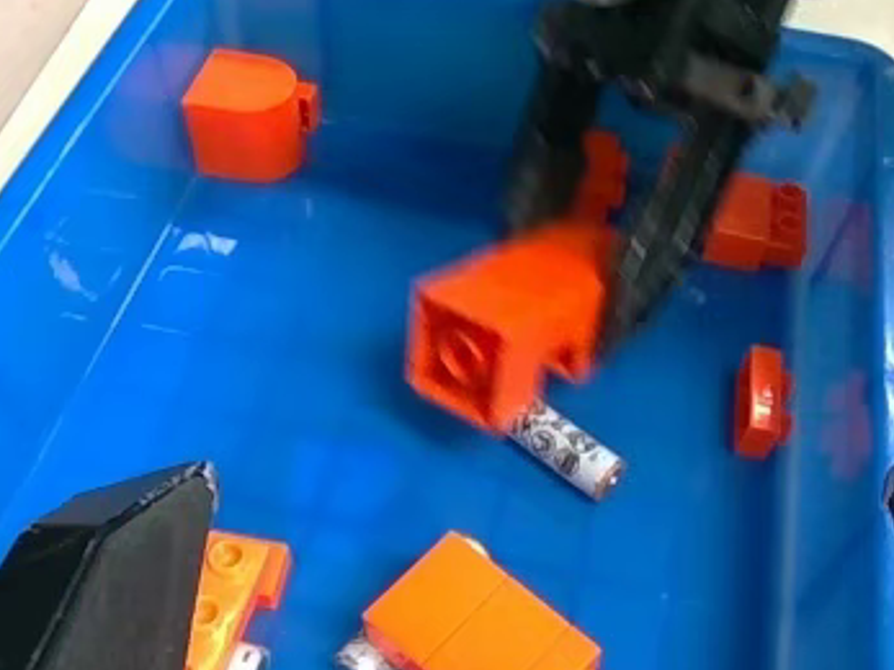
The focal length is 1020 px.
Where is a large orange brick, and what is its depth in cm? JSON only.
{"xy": [508, 331], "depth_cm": 23.9}
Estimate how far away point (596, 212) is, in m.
0.309
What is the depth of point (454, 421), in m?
0.277
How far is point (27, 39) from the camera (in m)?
0.359
